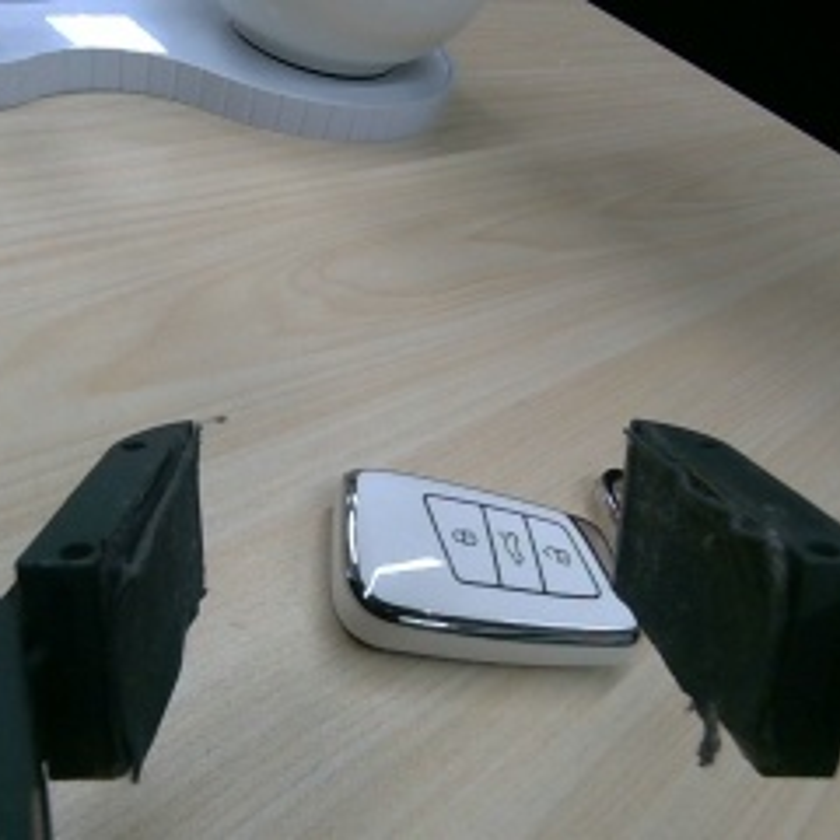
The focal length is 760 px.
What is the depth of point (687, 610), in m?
0.084
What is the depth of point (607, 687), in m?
0.166
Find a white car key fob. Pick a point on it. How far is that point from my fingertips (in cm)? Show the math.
Where the fingertips would meet: pixel (414, 470), depth ≈ 11.4 cm
White car key fob: pixel (470, 568), depth ≈ 15.7 cm
Forward = object depth - fingertip depth = 15.7 - 11.4 = 4.3 cm
Right of the fingertips ≈ 1.5 cm
Down from the fingertips ≈ 2.3 cm
Distance = √(forward² + right² + down²) = √(4.3² + 1.5² + 2.3²) = 5.1 cm
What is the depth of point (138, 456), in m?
0.089
